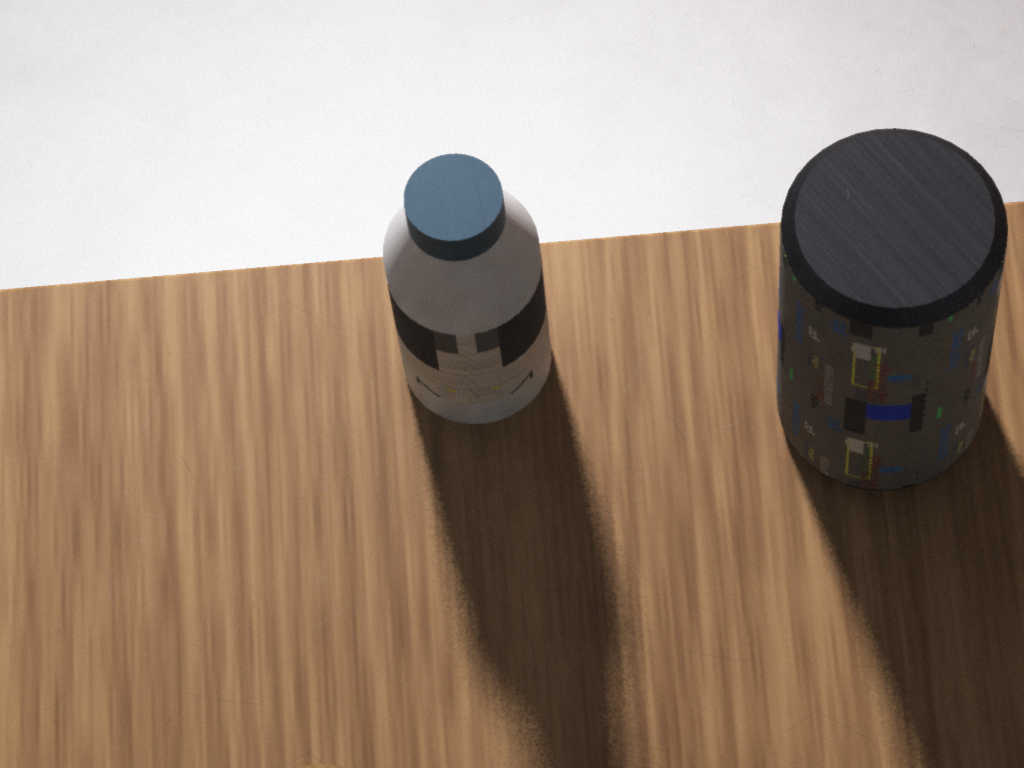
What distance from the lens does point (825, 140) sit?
220.7cm

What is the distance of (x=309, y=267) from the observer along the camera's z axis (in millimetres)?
1145

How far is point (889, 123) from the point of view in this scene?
7.251ft

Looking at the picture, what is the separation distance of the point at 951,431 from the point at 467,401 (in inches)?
6.07

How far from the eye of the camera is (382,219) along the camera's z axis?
7.220 ft

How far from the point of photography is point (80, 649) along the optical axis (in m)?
1.089

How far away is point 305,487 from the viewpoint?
3.639 feet

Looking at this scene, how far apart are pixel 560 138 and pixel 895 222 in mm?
1226

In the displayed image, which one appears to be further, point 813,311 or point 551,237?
point 551,237

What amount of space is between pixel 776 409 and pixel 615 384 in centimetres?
5.3

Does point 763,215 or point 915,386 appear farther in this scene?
point 763,215

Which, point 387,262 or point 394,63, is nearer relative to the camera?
point 387,262

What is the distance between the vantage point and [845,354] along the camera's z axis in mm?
1014

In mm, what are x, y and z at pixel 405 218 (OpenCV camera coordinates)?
(-32, -50, 1048)

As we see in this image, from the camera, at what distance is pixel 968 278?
0.991m

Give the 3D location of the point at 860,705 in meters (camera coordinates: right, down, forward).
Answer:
(0.108, 0.099, 1.065)
